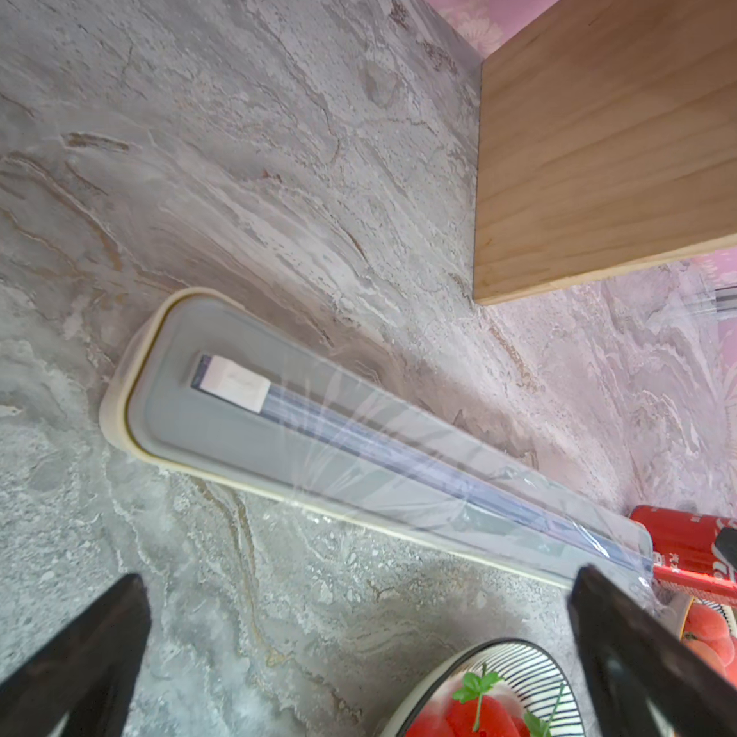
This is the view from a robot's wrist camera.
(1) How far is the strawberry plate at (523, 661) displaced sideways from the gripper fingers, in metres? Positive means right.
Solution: +0.10
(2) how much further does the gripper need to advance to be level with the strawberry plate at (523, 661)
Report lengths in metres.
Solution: 0.09
